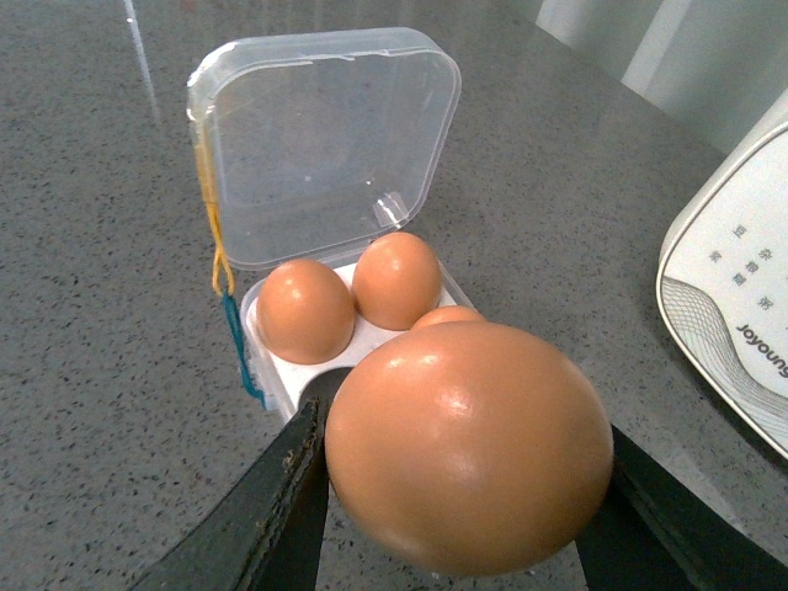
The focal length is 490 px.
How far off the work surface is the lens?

8.1 inches

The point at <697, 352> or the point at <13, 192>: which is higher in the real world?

The point at <697, 352>

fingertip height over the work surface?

4.6 inches

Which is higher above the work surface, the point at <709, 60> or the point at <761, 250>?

The point at <761, 250>

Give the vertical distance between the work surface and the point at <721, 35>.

2.6 inches

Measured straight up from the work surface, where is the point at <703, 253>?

2.5 inches

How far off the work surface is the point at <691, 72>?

1.2 inches

